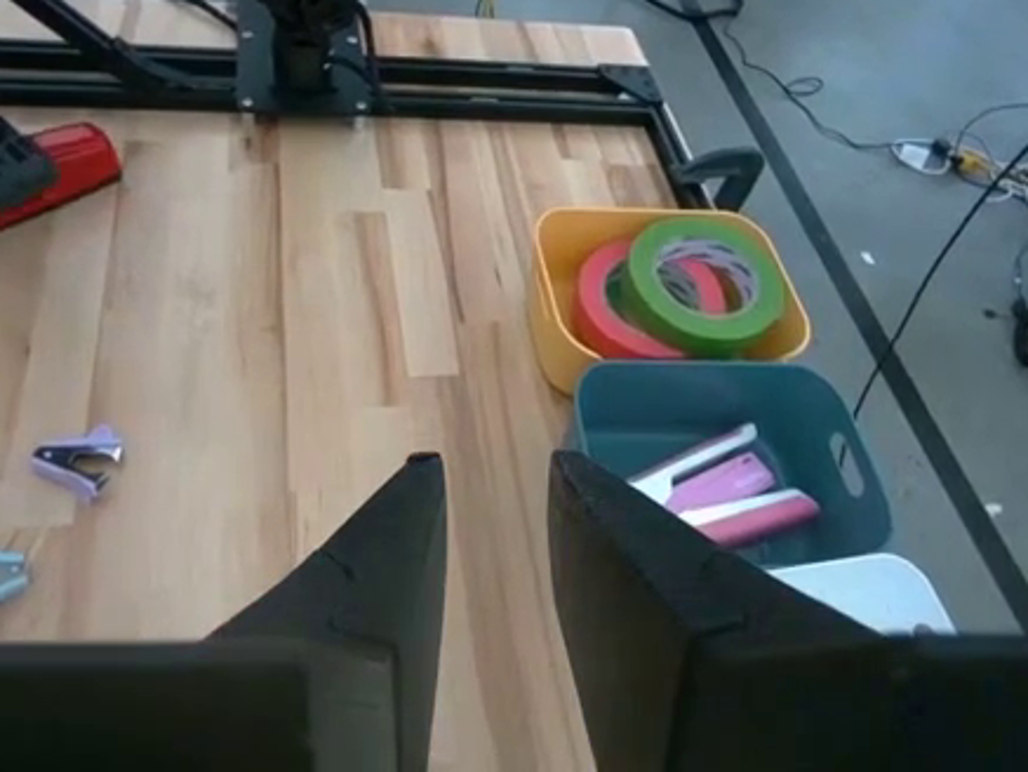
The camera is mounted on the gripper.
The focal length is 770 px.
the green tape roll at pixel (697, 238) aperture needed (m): 0.118
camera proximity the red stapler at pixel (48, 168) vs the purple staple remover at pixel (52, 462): purple staple remover
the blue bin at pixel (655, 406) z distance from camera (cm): 56.7
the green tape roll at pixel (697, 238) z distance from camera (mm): 611
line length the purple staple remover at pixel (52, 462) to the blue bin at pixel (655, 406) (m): 0.422
